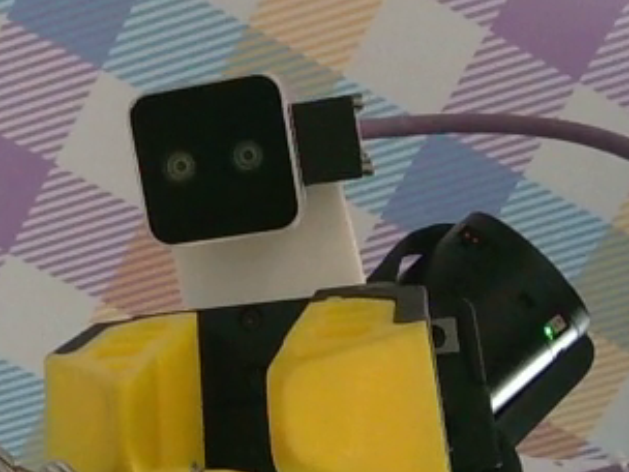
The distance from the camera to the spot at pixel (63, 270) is 67.6 cm.
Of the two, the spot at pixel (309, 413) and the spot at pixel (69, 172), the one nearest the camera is the spot at pixel (309, 413).
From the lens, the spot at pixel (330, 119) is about 21.2 cm away.
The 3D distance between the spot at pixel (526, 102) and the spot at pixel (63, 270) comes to 41.3 cm.
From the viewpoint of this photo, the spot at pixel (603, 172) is 72.1 cm away.
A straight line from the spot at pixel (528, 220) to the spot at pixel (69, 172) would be 39.0 cm long.
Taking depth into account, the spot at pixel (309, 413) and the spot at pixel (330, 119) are 10.6 cm apart.
